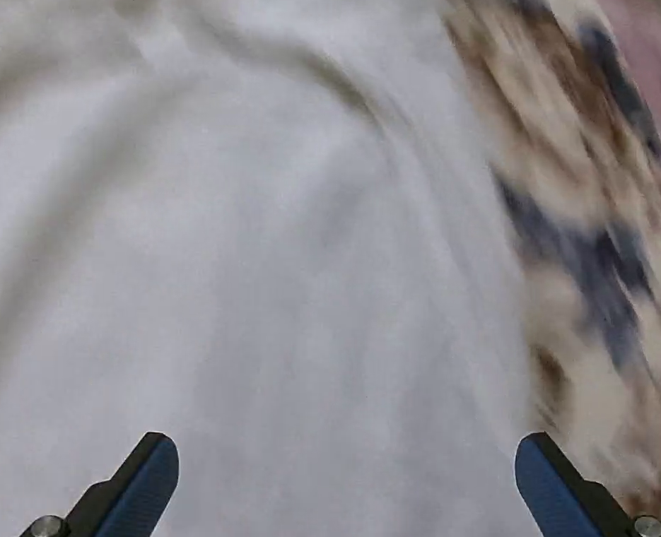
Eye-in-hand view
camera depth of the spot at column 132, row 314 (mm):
199
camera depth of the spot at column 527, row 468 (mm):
94
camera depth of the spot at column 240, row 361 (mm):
204
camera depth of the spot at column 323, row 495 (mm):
197
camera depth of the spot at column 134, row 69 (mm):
224
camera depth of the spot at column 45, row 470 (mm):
173
